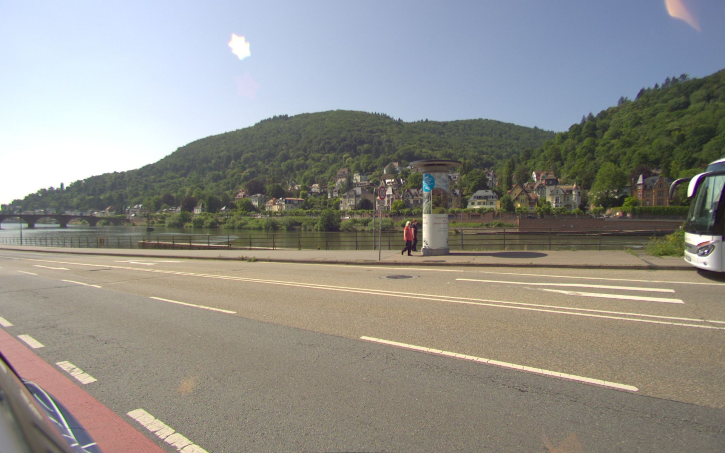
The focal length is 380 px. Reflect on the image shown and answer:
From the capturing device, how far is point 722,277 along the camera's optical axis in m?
10.2

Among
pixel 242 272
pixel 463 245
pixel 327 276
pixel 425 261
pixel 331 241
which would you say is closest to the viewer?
pixel 327 276

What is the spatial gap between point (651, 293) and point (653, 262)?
5.90 meters

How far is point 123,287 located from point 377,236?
13.1 m

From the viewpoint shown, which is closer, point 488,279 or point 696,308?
point 696,308

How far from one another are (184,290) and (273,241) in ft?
47.4

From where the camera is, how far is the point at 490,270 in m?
13.2

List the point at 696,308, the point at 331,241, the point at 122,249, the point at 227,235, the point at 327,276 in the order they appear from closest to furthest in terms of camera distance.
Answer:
1. the point at 696,308
2. the point at 327,276
3. the point at 331,241
4. the point at 227,235
5. the point at 122,249

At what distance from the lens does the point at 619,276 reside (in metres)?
11.1

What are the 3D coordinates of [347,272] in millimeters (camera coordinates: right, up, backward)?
(-326, -1621, -13239)

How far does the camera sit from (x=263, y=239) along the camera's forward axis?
24.6 metres

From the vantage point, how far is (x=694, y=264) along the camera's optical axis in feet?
39.5

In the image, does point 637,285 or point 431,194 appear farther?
point 431,194

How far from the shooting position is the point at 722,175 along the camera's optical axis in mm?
10384

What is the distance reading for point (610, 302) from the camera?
24.0 ft

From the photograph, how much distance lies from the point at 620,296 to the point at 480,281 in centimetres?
337

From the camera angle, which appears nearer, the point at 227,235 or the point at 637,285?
the point at 637,285

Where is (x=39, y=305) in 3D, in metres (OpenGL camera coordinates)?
(-6.67, -1.64, -7.93)

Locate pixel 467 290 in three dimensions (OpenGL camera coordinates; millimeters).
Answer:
(2656, -1514, -9058)

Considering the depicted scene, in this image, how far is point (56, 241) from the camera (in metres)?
41.2

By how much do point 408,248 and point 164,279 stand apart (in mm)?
10265

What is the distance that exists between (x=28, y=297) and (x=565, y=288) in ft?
41.7

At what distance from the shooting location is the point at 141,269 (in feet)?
52.1
